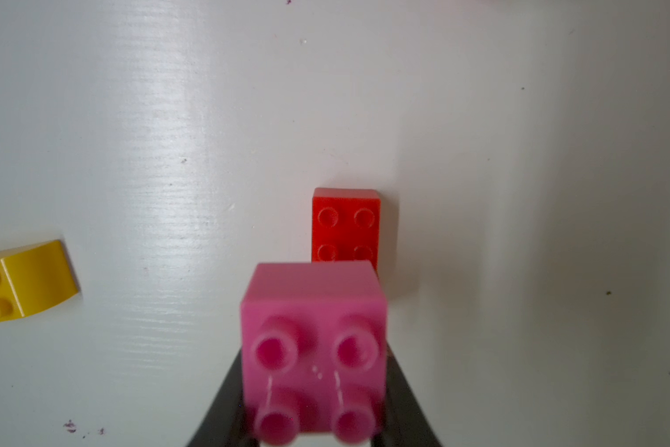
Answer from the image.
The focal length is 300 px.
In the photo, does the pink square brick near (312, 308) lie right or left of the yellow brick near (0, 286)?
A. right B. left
A
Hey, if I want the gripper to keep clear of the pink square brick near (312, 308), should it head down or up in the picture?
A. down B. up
A
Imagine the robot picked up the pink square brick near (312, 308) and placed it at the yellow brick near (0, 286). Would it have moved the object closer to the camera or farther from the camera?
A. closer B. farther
B
